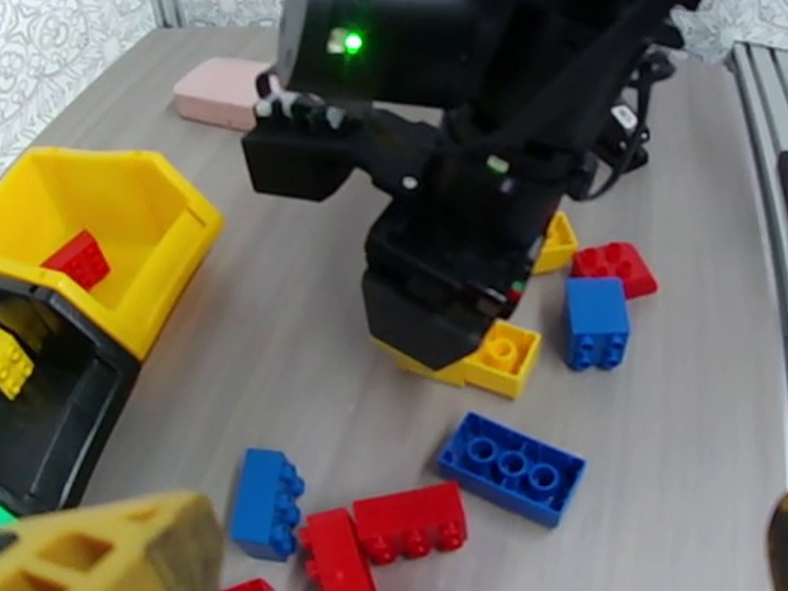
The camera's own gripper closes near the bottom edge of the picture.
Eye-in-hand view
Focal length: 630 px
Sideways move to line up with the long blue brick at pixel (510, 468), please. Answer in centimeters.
right 1.2 cm
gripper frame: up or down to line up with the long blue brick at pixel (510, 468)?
down
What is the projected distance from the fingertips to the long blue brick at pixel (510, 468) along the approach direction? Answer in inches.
5.7 in
